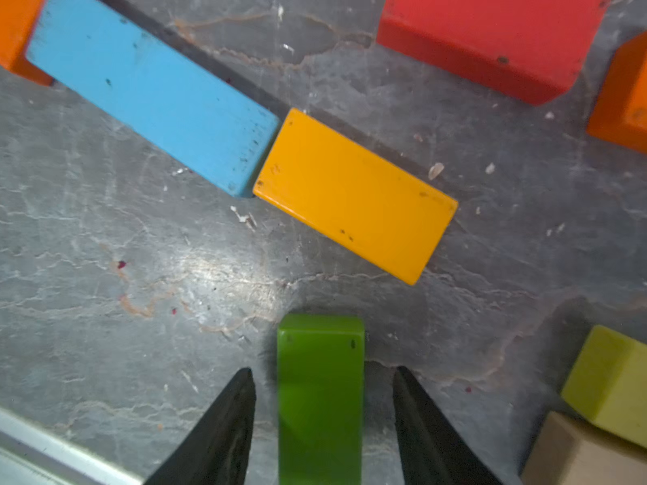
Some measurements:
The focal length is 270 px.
Q1. Report the depth value at the green block @ column 322, row 403.
A1. 0.094 m

Q2. Distance, the surface at column 215, row 424 to the green block @ column 322, row 403?
A2. 0.036 m

Q3. Looking at this photo, what's the depth of the amber block @ column 354, row 195?
A3. 0.087 m

Q4. Give me the range from the camera to the light blue block @ column 154, row 92.
A4. 0.089 m

Q5. how far is the light blue block @ column 154, row 92 from the amber block @ column 354, row 195 in real life
A5. 0.073 m

